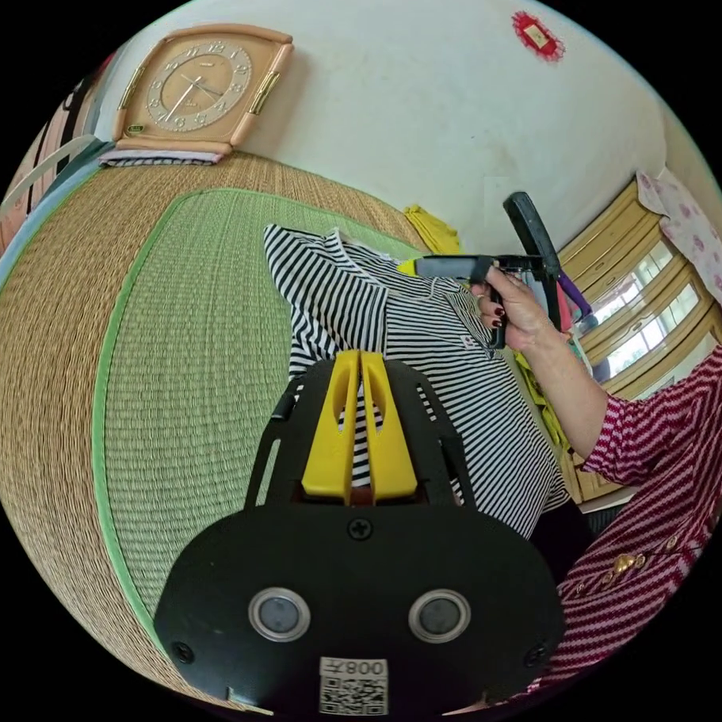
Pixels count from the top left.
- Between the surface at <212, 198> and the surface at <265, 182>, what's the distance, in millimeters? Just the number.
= 204
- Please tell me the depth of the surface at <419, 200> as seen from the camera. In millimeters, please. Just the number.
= 906
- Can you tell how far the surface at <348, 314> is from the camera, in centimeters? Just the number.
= 36
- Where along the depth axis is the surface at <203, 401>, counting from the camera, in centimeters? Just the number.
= 20
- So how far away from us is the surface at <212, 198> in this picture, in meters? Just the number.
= 0.33
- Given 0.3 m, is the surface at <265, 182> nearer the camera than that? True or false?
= False.
